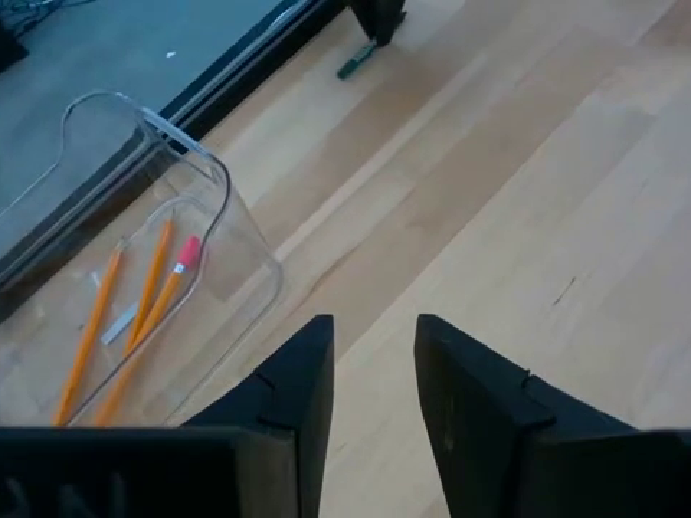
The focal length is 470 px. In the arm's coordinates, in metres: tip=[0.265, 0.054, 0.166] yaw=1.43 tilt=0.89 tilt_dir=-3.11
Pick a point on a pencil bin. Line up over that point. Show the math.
Pencil bin: at (17, 367)
Where the gripper would land: (418, 453)
Gap right in the image ≈ -0.308 m
Gap up in the image ≈ 0.075 m
Image right, in the arm's axes = (cos(yaw), sin(yaw)) = (cos(1.43), sin(1.43)) = (0.140, 0.990)
Image up, in the arm's axes = (-sin(yaw), cos(yaw)) = (-0.990, 0.140)
Move = gap right × image right + gap up × image up = -0.308 × (0.140, 0.990) + 0.075 × (-0.990, 0.140) = (-0.117, -0.294) m
New position = tip + move = (0.265, 0.054) + (-0.117, -0.294) = (0.148, -0.240) m
Distance to move = √((-0.117)² + (-0.294)²) = 0.316 m
Already lined up (within 0.02 m)? 0.316 ≥ 0.02, so no
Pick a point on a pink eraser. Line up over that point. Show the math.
Pink eraser: at (190, 249)
Where the gripper would land: (418, 453)
Gap right in the image ≈ -0.164 m
Gap up in the image ≈ 0.157 m
Image right, in the arm's axes = (cos(yaw), sin(yaw)) = (cos(1.43), sin(1.43)) = (0.140, 0.990)
Image up, in the arm's axes = (-sin(yaw), cos(yaw)) = (-0.990, 0.140)
Move = gap right × image right + gap up × image up = -0.164 × (0.140, 0.990) + 0.157 × (-0.990, 0.140) = (-0.178, -0.140) m
New position = tip + move = (0.265, 0.054) + (-0.178, -0.140) = (0.087, -0.086) m
Distance to move = √((-0.178)² + (-0.140)²) = 0.226 m
Already lined up (within 0.02 m)? 0.226 ≥ 0.02, so no
